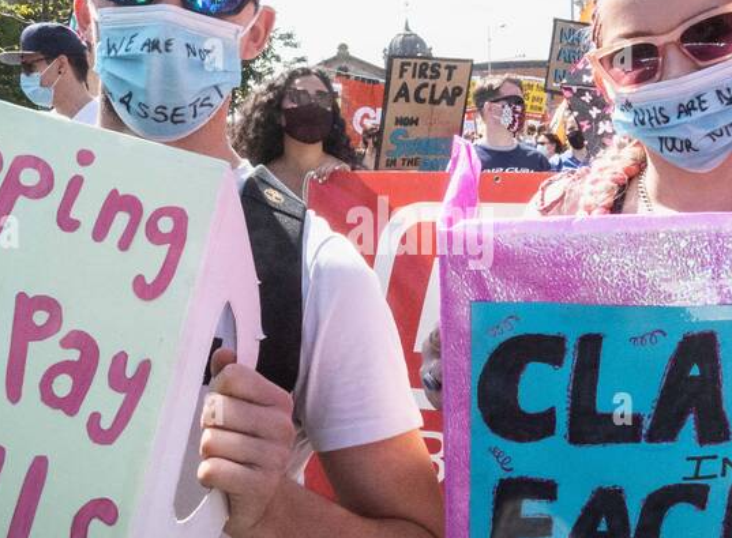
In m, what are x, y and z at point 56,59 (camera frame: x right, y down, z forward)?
(-1.62, -1.10, 5.45)

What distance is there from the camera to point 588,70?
2278mm

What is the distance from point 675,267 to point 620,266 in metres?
0.07

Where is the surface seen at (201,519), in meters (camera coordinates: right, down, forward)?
(-0.20, 0.30, 1.23)

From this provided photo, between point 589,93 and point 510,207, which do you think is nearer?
point 589,93

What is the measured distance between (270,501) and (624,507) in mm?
515

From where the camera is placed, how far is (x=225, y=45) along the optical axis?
1523 millimetres

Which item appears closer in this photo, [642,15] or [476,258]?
[476,258]

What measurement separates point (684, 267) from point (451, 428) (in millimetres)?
391

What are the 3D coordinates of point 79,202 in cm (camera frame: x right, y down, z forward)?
(-34, -8, 124)

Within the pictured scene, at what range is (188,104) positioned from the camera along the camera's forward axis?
4.97 feet

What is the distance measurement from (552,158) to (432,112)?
2653 mm

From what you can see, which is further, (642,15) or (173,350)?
(642,15)

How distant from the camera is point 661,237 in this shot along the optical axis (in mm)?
1367

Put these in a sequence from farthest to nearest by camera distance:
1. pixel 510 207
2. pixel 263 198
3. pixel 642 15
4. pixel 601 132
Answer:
pixel 510 207 → pixel 601 132 → pixel 642 15 → pixel 263 198

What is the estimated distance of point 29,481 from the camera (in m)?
1.20

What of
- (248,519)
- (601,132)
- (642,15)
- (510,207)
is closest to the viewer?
(248,519)

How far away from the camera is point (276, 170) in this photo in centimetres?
466

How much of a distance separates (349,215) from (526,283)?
9.68 feet

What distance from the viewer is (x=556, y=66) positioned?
1165cm

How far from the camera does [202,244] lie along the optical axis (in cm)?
122

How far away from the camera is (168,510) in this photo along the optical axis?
1208 mm

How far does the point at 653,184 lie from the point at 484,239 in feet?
1.82
